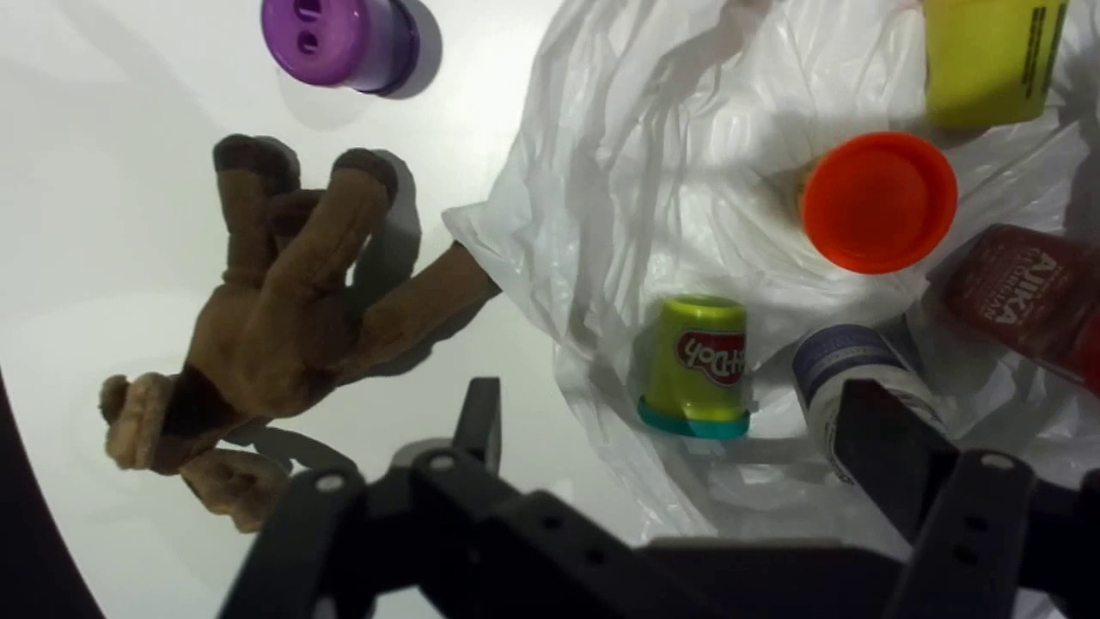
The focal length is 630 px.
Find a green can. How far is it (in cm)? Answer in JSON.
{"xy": [689, 405], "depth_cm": 27.1}
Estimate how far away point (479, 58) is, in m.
0.291
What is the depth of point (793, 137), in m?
0.273
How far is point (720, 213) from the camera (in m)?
0.286
